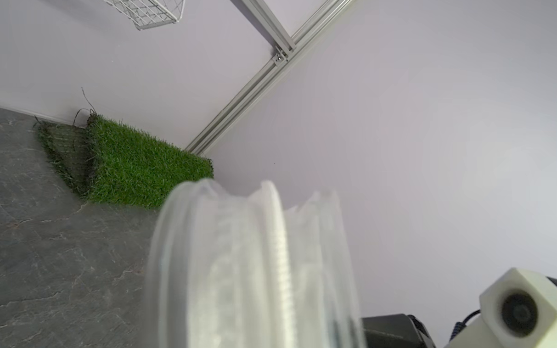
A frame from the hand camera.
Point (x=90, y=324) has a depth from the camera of 384 mm.
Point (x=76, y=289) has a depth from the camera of 401 mm.
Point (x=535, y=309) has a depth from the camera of 118 mm.
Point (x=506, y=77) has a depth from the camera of 669 mm.
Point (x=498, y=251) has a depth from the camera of 631 mm.
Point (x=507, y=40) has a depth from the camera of 677 mm.
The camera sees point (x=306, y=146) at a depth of 811 mm.
